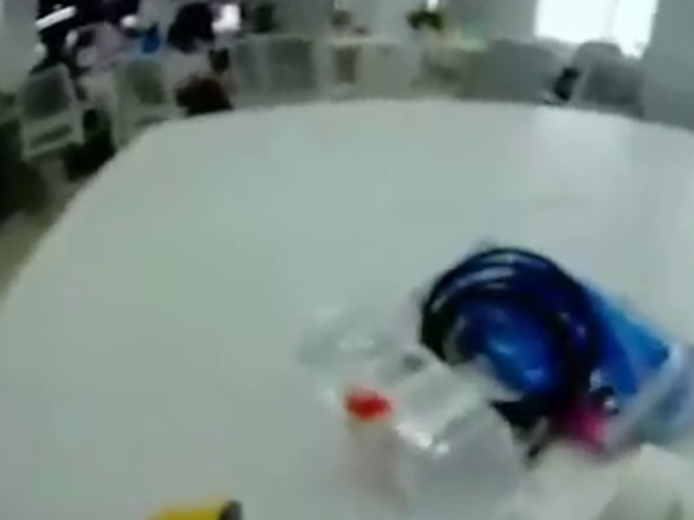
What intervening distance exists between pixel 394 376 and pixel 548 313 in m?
0.115

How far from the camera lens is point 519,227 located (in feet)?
1.410

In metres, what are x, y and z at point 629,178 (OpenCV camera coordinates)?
(0.442, -0.150, 0.586)

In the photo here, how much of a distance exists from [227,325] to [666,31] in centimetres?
340.1

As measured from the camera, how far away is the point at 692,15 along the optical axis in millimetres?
1912

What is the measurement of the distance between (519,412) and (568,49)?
4298mm

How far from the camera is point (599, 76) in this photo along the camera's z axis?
1.932 meters

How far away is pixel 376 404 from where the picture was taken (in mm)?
186

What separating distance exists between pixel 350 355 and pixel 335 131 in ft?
1.949

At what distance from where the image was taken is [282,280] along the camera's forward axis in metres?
0.363

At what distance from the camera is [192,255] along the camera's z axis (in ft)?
1.331

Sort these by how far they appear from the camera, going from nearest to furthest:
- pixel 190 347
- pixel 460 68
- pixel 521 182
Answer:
1. pixel 190 347
2. pixel 521 182
3. pixel 460 68

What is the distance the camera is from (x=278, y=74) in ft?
6.233

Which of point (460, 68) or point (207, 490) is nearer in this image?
point (207, 490)

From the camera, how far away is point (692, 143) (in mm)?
922

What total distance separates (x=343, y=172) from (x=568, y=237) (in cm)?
29.5

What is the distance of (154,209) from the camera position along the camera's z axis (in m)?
0.511

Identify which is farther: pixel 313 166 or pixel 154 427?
pixel 313 166

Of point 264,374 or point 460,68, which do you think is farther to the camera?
point 460,68

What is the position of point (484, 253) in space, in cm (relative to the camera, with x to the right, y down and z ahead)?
(9.1, -0.5, 27.9)

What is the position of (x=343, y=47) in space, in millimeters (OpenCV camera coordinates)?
(-110, -1458, 2759)

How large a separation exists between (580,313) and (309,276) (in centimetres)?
21.7

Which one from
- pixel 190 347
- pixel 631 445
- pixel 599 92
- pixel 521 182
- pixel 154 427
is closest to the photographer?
pixel 631 445
